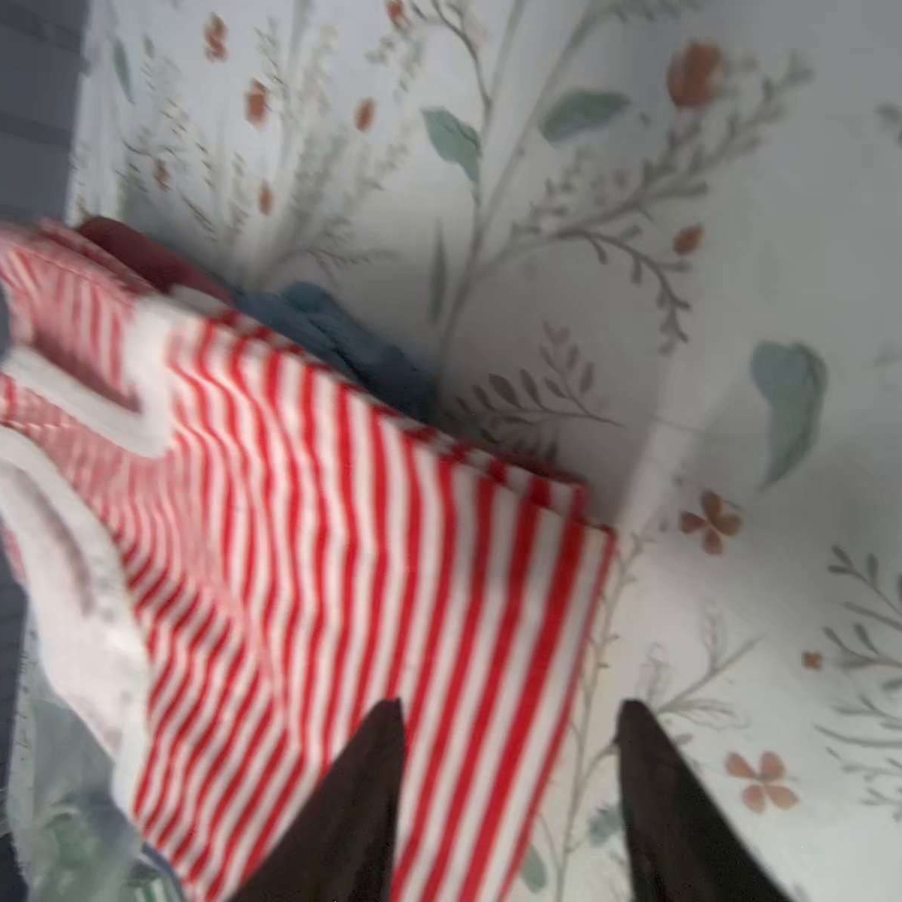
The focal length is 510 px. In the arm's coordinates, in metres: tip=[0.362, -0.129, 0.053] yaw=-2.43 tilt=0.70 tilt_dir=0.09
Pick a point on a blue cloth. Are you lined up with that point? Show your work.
Blue cloth: at (388, 373)
Going straight down, the gripper lands at: (613, 642)
Offset right in the image ≈ -0.072 m
Offset up in the image ≈ 0.066 m
Image right, in the arm's axes = (cos(yaw), sin(yaw)) = (cos(-2.43), sin(-2.43)) = (-0.757, -0.653)
Image up, in the arm's axes = (-sin(yaw), cos(yaw)) = (0.653, -0.757)
Move = offset right × image right + offset up × image up = -0.072 × (-0.757, -0.653) + 0.066 × (0.653, -0.757) = (0.098, -0.003) m
New position = tip + move = (0.362, -0.129) + (0.098, -0.003) = (0.460, -0.132) m
Length of the move = √(0.098² + (-0.003)²) = 0.098 m
Lined up (within 0.02 m)? 0.098 ≥ 0.02, so no
